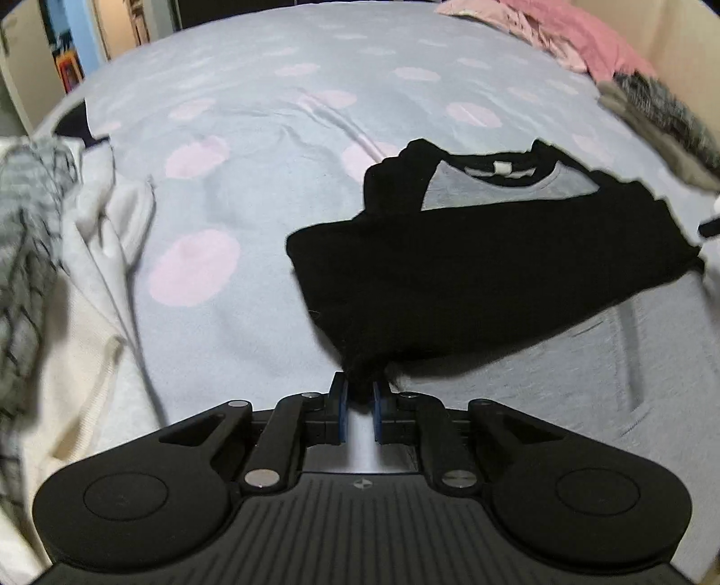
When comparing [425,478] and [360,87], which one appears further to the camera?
[360,87]

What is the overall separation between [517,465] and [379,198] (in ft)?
0.653

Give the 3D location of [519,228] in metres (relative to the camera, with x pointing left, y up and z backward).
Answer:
(-0.110, 0.053, -0.216)

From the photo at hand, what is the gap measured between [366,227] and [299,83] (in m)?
0.335

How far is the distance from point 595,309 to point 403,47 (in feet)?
1.978

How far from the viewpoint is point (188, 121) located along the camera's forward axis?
335mm

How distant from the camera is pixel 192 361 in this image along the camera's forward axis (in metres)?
0.177

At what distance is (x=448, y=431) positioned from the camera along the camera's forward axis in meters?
0.081

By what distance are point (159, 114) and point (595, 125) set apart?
66.3 centimetres

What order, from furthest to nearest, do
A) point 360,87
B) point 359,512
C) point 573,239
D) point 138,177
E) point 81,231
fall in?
point 360,87, point 138,177, point 573,239, point 81,231, point 359,512

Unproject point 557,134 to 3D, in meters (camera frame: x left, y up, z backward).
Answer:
(-0.252, 0.219, -0.345)

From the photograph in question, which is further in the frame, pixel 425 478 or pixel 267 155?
pixel 267 155

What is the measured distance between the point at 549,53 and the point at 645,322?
941mm

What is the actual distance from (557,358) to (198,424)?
0.625 feet

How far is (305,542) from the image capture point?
0.045 metres

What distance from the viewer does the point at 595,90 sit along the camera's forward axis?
51.7 cm

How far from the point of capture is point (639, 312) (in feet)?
0.652

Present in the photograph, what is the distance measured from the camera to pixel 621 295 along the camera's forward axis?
202mm

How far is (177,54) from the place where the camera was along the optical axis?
1.901 ft

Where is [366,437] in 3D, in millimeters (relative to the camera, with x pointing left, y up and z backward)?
(-2, -66, -159)

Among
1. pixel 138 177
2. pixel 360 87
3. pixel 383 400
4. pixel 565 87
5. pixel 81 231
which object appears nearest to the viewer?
pixel 383 400

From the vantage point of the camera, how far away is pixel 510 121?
34.7cm

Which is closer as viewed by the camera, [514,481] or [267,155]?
[514,481]
